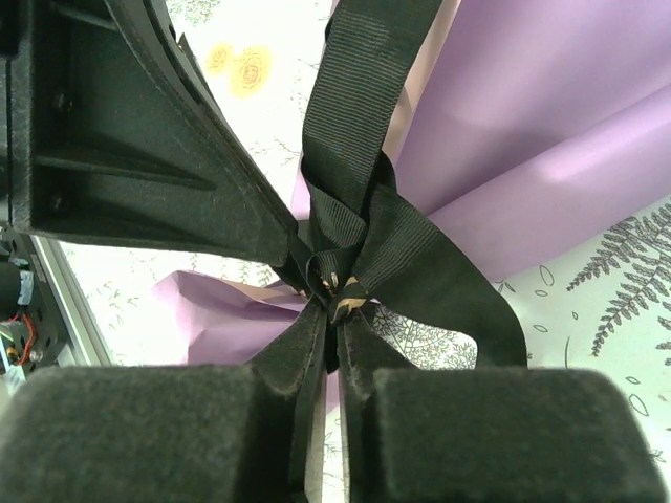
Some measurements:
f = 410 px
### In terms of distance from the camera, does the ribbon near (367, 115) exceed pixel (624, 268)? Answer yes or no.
no

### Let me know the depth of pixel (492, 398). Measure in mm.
Approximately 33 mm.

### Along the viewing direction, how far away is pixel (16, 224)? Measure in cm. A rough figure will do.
Looks like 12 cm.

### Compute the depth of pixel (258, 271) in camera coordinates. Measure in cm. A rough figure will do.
Estimated at 27 cm.

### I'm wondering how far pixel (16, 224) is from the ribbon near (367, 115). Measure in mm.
It comes to 105 mm.

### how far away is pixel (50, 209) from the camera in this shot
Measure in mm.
Its depth is about 123 mm.

